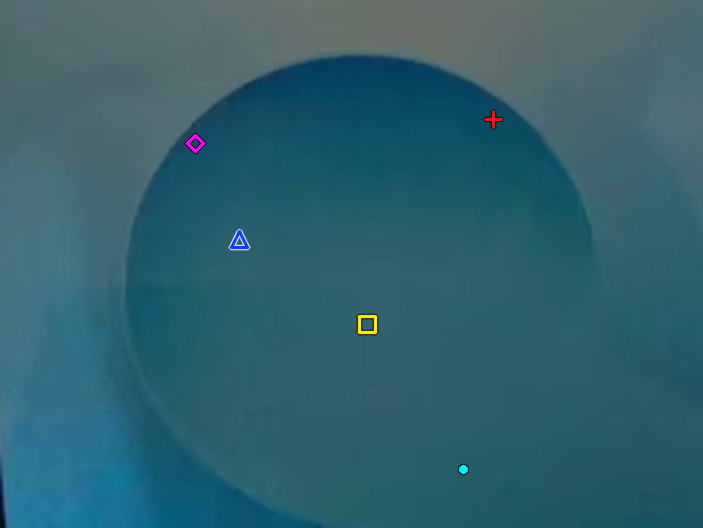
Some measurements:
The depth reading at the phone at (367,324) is 8.3 centimetres.
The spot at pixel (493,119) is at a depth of 8.0 centimetres.
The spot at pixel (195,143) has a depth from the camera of 8.0 centimetres.
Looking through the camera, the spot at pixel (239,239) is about 8.2 centimetres away.
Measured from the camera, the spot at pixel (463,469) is 8.5 centimetres away.
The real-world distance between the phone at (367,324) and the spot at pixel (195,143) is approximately 2.3 centimetres.
